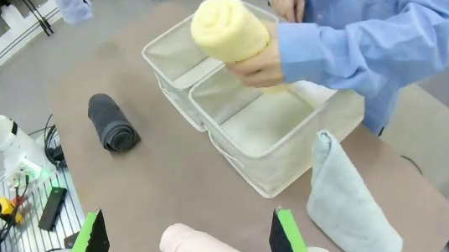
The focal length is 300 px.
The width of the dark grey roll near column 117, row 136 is 8 centimetres.
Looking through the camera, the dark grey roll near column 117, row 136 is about 69 centimetres away.
